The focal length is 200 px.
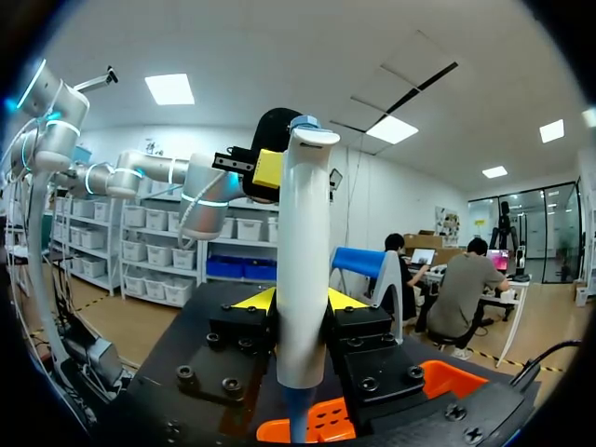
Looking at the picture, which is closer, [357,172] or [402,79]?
[402,79]

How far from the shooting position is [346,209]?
3.10 meters

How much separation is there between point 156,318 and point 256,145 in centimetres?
234.0

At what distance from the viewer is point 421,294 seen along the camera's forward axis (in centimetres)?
260.2

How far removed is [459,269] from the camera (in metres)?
1.08

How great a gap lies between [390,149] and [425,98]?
58.80 inches

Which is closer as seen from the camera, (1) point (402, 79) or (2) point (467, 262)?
(2) point (467, 262)

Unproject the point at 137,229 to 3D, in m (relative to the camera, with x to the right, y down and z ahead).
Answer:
(-1.954, 0.142, 1.724)

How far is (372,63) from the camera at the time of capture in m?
1.33

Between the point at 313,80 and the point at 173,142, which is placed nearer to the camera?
the point at 313,80

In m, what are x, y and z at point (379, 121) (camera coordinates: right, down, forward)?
(1.045, -1.298, 2.288)

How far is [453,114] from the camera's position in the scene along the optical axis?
168.4 centimetres

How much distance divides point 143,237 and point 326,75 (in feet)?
10.04

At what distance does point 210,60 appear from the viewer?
1.32 m

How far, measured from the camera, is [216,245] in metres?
2.50

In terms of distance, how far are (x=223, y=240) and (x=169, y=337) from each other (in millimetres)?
1821

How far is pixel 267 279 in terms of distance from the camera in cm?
212.2
